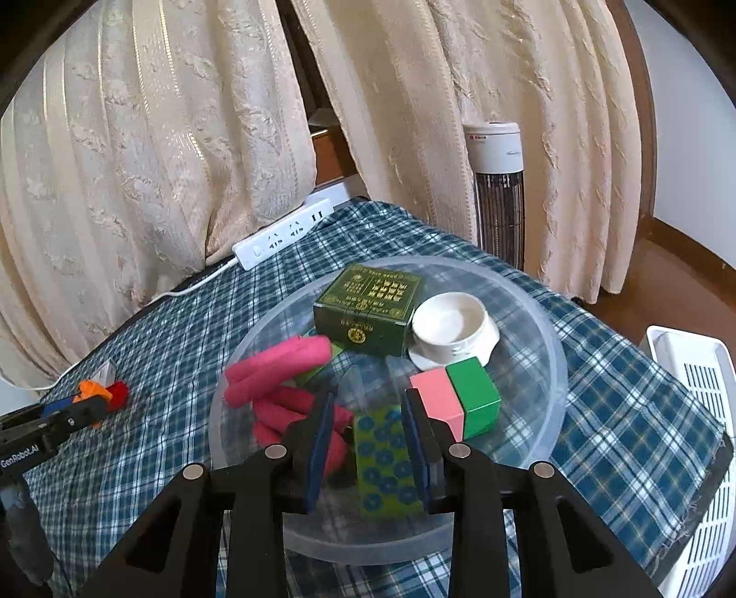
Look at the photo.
### Okay, the tower heater at [499, 183] versus the white cup at [453, 327]: which one's closer to the camera? Tell me briefly.
That would be the white cup.

### Estimate the distance from the camera to the pink-and-green cube at [460, 396]. Answer in centimeters. Tell me briefly.
It's about 13.0 centimeters away.

### For pixel [563, 303] and pixel [588, 417], whose distance to the camera is larger? Tell me briefly.
Pixel [563, 303] is further away.

### Depth check: which is nearer the camera, pixel [144, 334] or pixel [252, 446]? Tell me briefly.
Pixel [252, 446] is closer.

### Judge whether the dark green box at [368, 303] lies more than 8 centimeters away from the camera.
yes

### Distance of pixel [382, 468] from the lens? Answer in centimeters. Tell me briefly.
Around 12.7 centimeters.

